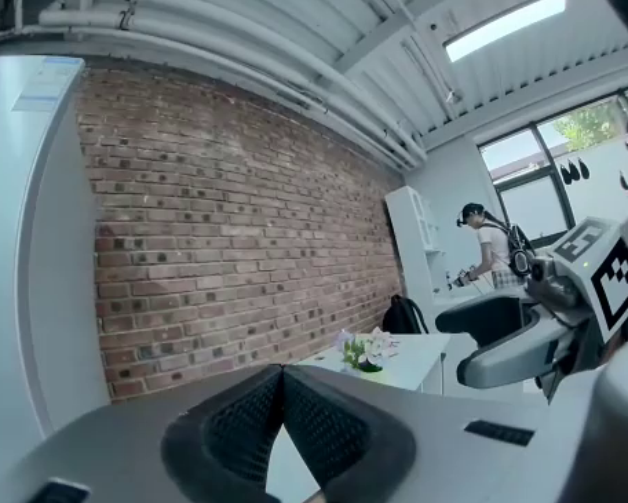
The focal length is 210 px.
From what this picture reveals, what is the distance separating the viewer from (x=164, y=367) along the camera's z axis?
575 mm

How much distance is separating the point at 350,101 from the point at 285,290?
1.658 m

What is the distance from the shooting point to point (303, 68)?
1.237 m

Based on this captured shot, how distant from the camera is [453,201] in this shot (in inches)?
102.94

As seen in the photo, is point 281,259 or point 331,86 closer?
point 281,259

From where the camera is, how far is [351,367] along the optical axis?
1.998 feet

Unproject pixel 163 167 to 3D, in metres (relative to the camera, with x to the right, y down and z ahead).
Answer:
(-0.639, -0.375, 0.735)

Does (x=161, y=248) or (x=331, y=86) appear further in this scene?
(x=331, y=86)

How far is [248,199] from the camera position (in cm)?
101.9

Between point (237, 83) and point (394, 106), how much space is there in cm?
186.0

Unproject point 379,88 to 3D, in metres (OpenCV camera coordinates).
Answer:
(0.720, -1.680, 1.866)

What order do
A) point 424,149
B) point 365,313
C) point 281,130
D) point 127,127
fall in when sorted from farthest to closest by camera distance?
point 424,149 → point 365,313 → point 281,130 → point 127,127

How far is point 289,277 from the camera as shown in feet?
3.565

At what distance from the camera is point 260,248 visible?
3.283ft

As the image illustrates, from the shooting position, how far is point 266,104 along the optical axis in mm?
1321

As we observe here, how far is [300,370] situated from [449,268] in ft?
10.171

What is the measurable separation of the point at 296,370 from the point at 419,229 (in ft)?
6.893

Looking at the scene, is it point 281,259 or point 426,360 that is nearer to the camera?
point 426,360

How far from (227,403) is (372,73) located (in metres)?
2.445

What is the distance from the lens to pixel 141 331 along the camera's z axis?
55.4cm

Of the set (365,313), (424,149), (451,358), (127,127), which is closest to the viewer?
(127,127)

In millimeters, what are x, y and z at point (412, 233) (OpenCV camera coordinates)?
(949, -175, 1961)

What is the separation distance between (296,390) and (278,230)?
1.054 meters
